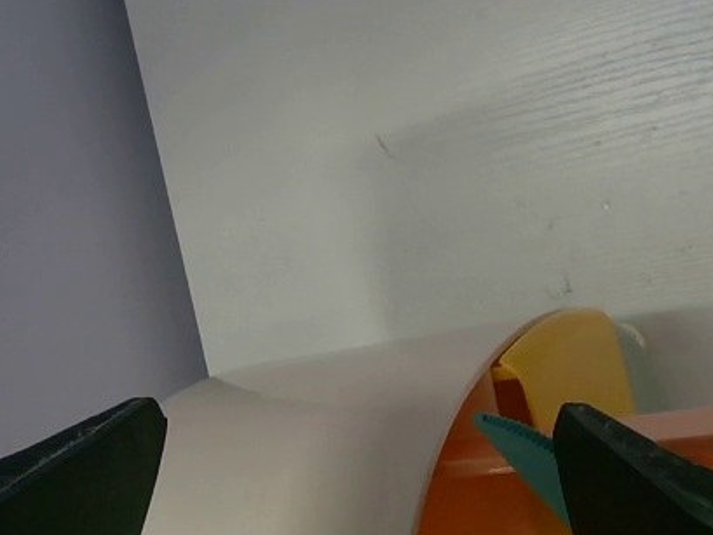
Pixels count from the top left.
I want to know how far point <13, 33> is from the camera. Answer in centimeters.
49.0
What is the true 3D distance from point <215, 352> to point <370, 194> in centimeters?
18.6
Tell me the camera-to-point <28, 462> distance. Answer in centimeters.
10.1
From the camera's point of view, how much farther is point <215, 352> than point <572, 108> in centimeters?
17.6
